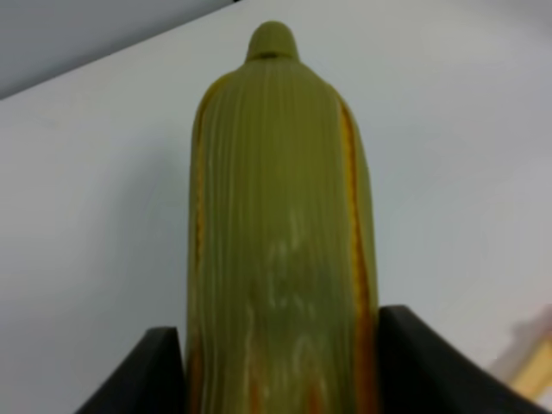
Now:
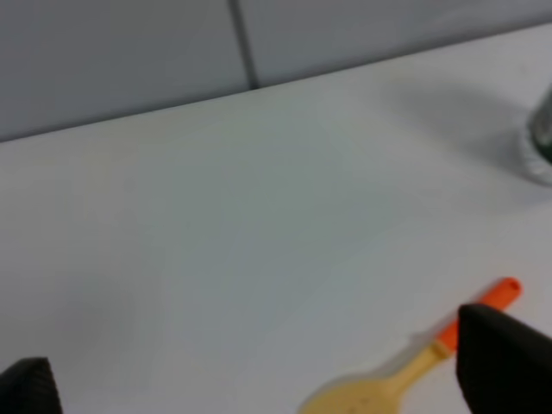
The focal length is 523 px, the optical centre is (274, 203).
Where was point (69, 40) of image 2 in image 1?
out of view
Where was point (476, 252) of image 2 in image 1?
out of view
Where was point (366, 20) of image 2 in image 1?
out of view
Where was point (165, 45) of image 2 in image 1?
out of view
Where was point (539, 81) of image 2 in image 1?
out of view
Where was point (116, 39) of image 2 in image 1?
out of view
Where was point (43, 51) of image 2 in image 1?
out of view
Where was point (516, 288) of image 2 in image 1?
out of view
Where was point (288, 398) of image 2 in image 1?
out of view
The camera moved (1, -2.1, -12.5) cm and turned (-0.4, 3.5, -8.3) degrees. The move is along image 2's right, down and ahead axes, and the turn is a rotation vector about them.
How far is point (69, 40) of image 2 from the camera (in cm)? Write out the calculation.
Match in image 1: out of view, so can't triangulate
Depth ≈ 44.6 cm
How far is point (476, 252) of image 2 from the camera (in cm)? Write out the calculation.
Match in image 1: out of view, so can't triangulate
Depth ≈ 39.5 cm
